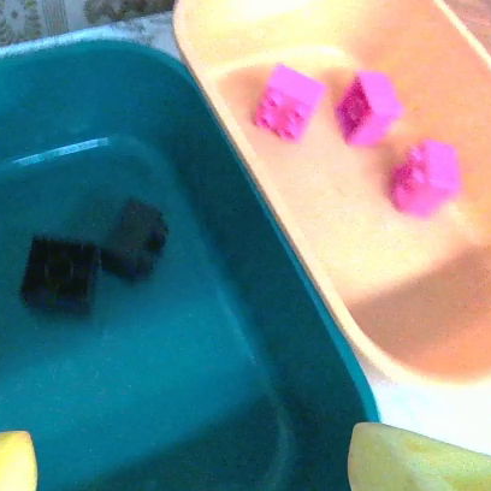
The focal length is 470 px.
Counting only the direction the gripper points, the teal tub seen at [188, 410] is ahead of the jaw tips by 10.8 cm.
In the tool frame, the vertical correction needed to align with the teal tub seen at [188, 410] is 8.5 cm down.
